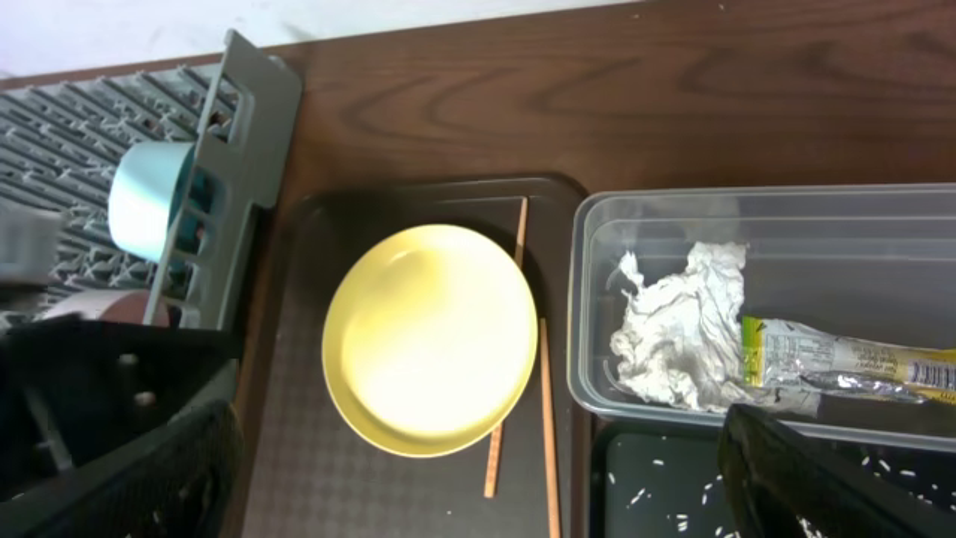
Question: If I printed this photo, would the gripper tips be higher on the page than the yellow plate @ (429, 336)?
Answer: no

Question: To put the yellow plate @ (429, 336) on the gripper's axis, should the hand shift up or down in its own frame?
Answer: down

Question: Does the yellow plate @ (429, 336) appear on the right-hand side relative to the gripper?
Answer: no

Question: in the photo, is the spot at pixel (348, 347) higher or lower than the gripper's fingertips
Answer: higher

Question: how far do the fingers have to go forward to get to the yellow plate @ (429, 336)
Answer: 27 centimetres

